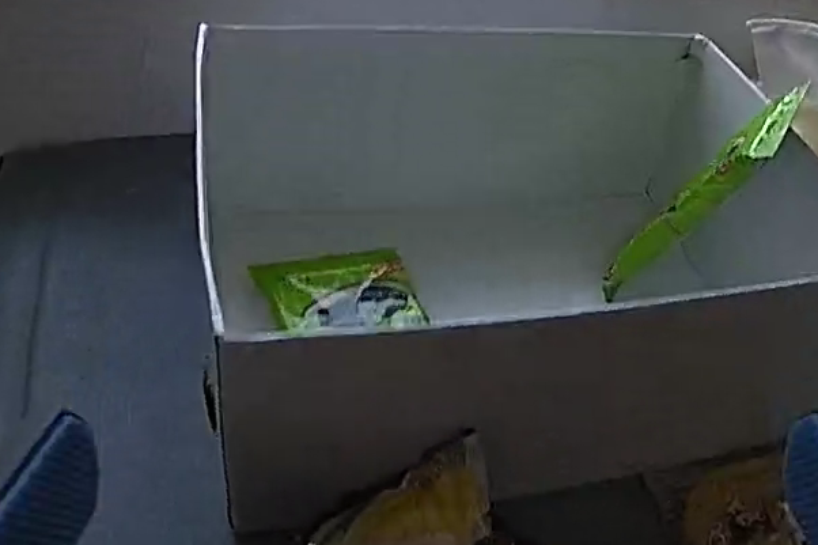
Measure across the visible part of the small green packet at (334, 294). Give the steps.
True span ≈ 7.6 cm
Opposite edges: (265, 301), (413, 288)
Span in the image = √((413 − 265)² + (301 − 288)²) = 149 px
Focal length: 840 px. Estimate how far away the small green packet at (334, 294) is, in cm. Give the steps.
Distance = focal length × true span / span in the image = 840 × 7.6 / 149 = 42.8 cm
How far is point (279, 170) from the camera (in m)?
0.45
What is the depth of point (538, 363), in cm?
28.5
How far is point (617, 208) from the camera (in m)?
0.52
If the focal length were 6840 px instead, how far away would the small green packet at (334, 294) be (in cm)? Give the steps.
Distance = focal length × true span / span in the image = 6840 × 7.6 / 149 = 348.9 cm
